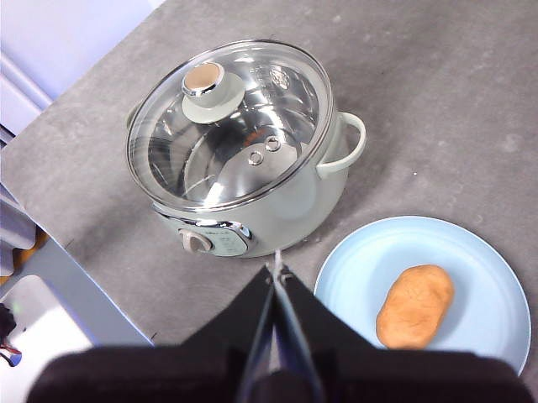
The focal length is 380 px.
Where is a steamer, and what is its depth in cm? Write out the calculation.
Pixel: (252, 210)
Edge pixels: (158, 212), (331, 86)
Size in the image = √((331 - 158)² + (212 - 86)²) = 214 px
Real size ≈ 22.6 cm
Distance from the camera = focal length · real size / size in the image = 380 · 22.6 / 214 = 40.1 cm
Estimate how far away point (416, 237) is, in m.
0.421
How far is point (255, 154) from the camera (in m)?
0.517
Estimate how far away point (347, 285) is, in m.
0.419
